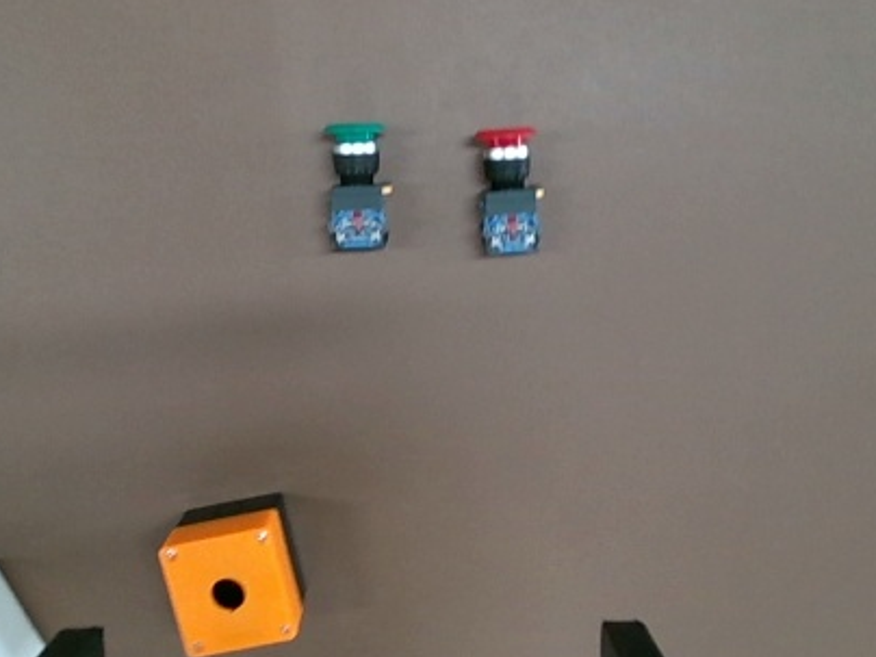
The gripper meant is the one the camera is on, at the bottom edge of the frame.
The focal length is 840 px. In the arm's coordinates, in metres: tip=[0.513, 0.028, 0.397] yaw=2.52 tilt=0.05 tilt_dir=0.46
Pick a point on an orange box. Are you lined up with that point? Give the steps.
Orange box: at (228, 567)
Where the gripper would land: (402, 325)
Offset right in the image: about -0.111 m
Offset up in the image: about -0.145 m
Image right, in the arm's axes = (cos(yaw), sin(yaw)) = (cos(2.52), sin(2.52)) = (-0.813, 0.582)
Image up, in the arm's axes = (-sin(yaw), cos(yaw)) = (-0.582, -0.813)
Move = offset right * image right + offset up * image up = -0.111 * (-0.813, 0.582) + (-0.145) * (-0.582, -0.813) = (0.175, 0.053) m
Goal = tip + move = (0.513, 0.028) + (0.175, 0.053) = (0.688, 0.081) m
Length of the move = sqrt(0.175^2 + 0.053^2) = 0.183 m
Lined up (within 0.02 m)? 0.183 >= 0.02, so no
